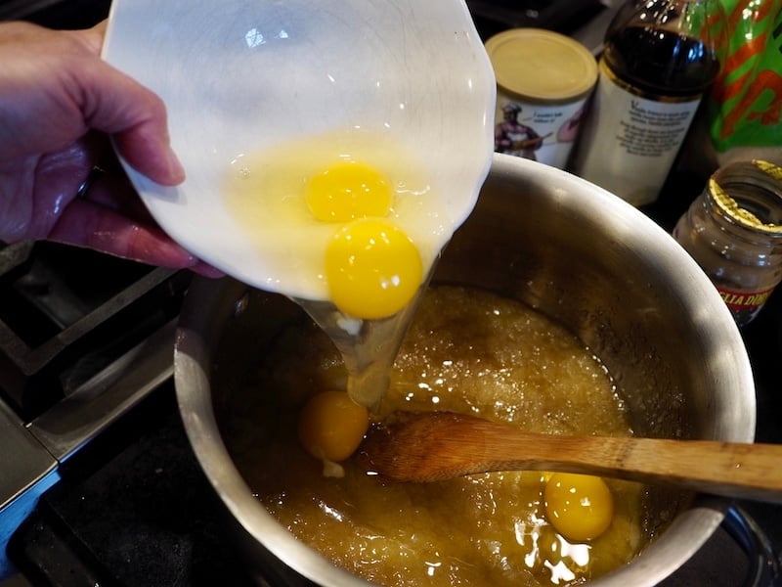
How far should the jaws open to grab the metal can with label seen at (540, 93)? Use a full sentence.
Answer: Side to side, the width of the metal can with label seen at (540, 93) is about 2.7 in.
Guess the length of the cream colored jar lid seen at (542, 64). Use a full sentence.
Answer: From one end to the other, the cream colored jar lid seen at (542, 64) is roughly 3.2 in.
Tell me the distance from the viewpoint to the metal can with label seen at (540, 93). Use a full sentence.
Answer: The camera sees the metal can with label seen at (540, 93) at a depth of 30.8 in.
